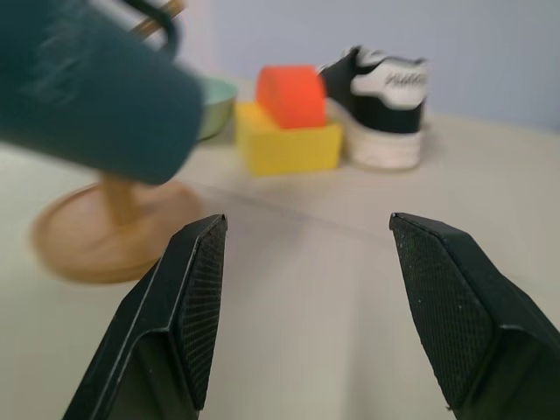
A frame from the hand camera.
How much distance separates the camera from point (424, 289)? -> 0.080 m
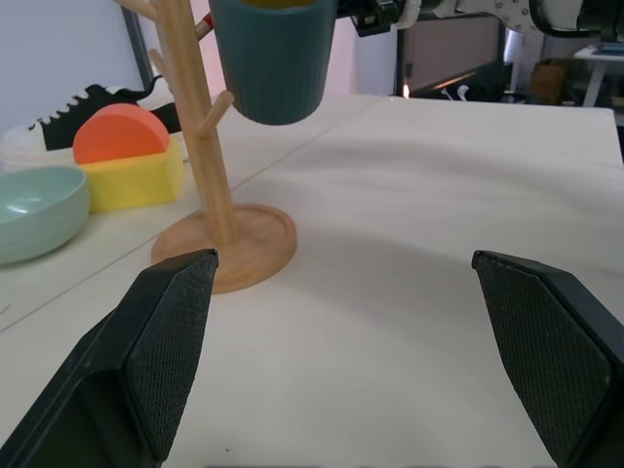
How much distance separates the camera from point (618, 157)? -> 0.455 m
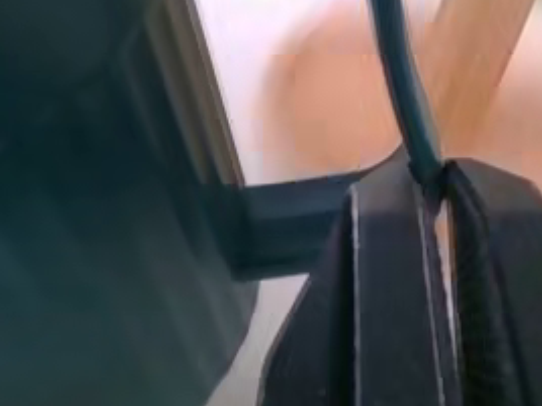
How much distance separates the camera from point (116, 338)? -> 0.093 m
